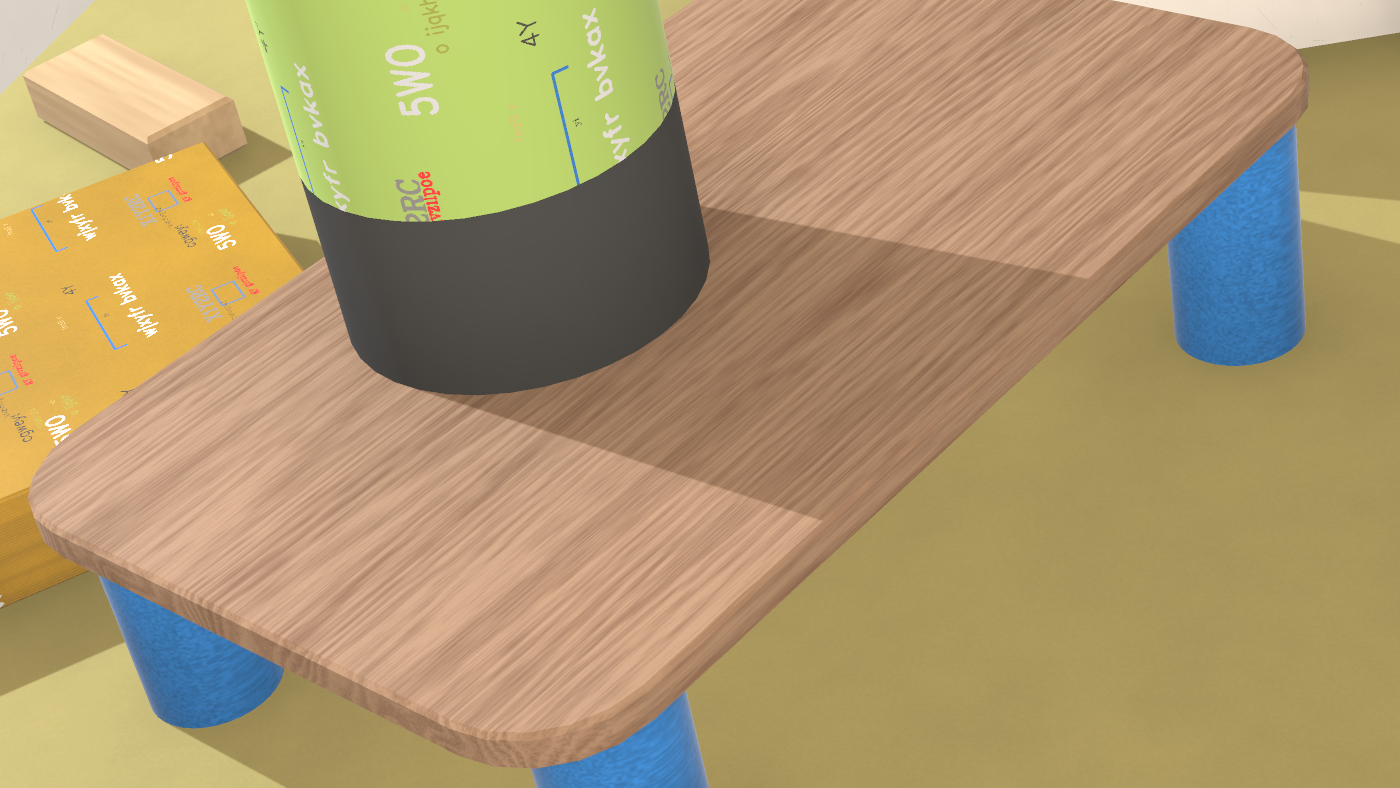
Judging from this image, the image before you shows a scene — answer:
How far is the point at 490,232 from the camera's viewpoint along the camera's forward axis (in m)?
0.47

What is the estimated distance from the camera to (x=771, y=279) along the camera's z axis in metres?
0.51

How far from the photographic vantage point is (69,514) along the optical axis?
0.49 meters

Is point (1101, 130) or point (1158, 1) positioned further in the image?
point (1158, 1)

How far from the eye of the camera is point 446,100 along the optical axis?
18.02 inches

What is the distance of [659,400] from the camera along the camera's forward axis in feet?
1.58

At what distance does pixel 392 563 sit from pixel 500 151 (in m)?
0.08

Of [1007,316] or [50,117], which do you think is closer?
[1007,316]

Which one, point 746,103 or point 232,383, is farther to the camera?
point 746,103

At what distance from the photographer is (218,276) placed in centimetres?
62.3

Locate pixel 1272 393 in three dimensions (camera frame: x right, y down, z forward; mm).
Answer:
(125, 0, 555)

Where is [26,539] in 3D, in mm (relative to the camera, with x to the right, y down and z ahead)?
(-150, 32, 567)

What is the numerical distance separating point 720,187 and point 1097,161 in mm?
80

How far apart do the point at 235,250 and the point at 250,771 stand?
165mm

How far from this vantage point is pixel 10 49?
118.1cm

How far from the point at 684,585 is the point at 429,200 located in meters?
0.09

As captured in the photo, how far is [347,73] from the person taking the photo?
0.46 metres

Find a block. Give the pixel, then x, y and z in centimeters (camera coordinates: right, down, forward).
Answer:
(131, 104), at (-16.3, -8.3, 73.3)
